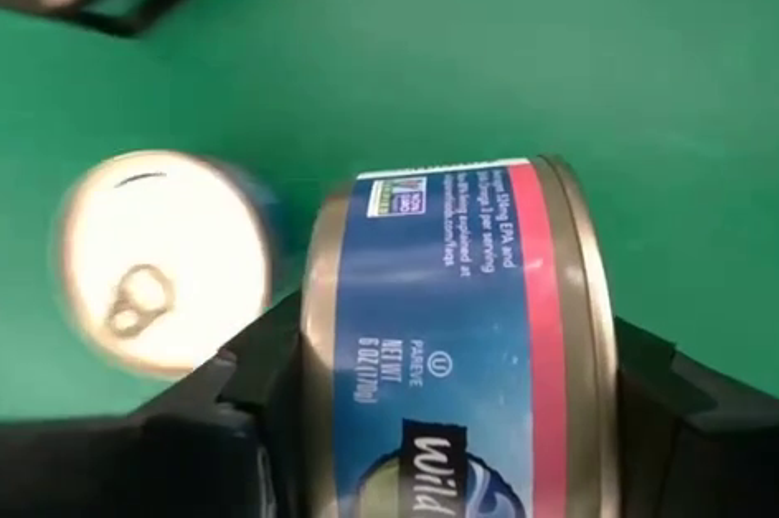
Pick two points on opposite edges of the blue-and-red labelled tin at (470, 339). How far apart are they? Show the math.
True size: about 4.3 cm
Opposite edges: (305, 343), (611, 336)
Size in the image = sqrt((611 - 305)^2 + (343 - 336)^2) = 306 px
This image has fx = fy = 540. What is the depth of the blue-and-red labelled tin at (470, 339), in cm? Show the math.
Distance = focal length * true size / size in the image = 540 * 4.3 / 306 = 7.6 cm
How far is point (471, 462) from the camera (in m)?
0.074
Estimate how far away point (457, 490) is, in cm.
7.5
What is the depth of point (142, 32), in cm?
23.1
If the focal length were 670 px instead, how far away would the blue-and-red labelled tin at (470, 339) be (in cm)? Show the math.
Distance = focal length * true size / size in the image = 670 * 4.3 / 306 = 9.4 cm
